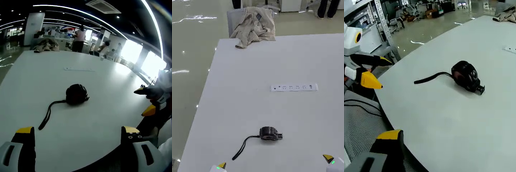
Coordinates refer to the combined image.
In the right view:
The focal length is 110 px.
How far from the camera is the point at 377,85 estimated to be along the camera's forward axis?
0.21 metres

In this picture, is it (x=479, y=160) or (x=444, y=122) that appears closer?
(x=479, y=160)

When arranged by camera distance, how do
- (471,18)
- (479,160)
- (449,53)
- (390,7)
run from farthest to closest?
(390,7), (471,18), (449,53), (479,160)

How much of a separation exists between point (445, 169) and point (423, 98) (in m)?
0.24

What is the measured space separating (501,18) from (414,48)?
2058mm

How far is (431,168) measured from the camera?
225mm

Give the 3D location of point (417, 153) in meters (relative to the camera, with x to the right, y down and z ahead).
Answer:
(-0.049, 0.183, 0.263)

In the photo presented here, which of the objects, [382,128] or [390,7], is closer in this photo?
[382,128]

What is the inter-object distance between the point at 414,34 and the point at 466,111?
345.8cm

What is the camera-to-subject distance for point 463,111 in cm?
29.9

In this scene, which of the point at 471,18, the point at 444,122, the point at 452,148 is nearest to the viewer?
the point at 452,148

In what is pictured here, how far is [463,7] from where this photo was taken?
4.26 meters

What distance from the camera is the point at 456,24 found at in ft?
9.64

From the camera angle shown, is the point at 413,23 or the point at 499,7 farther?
the point at 413,23

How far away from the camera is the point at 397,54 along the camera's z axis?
3.421 feet

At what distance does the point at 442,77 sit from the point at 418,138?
0.781 ft

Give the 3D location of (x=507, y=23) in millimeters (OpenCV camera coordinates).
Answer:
(615, -544, 644)

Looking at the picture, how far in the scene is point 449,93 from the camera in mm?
361

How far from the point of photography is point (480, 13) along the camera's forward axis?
11.018ft

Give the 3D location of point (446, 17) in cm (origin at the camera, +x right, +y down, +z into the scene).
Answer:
(47.1, -266.7, 371.9)

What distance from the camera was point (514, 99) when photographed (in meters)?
0.26

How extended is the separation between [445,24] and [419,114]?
11.628 feet

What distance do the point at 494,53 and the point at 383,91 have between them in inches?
21.43
